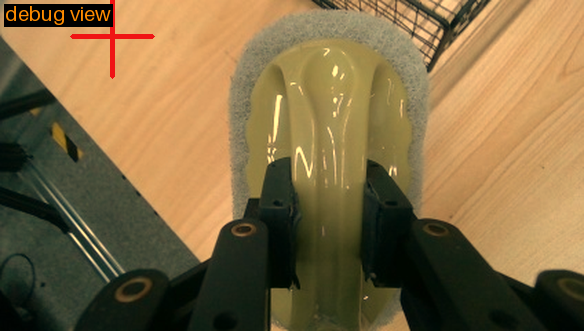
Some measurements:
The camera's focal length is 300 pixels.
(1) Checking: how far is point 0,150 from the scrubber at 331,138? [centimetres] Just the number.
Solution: 158.1
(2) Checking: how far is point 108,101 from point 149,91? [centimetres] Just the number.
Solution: 5.0
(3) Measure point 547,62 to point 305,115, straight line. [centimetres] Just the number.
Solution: 20.4
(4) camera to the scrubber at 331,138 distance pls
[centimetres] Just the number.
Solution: 8.4
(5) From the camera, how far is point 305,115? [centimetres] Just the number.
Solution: 8.3
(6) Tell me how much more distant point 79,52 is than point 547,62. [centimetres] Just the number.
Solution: 11.4
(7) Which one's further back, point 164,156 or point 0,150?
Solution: point 0,150
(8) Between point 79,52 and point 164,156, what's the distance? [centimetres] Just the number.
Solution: 15.6
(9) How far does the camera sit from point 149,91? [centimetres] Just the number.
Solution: 27.9
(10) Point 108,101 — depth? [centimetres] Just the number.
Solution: 29.3
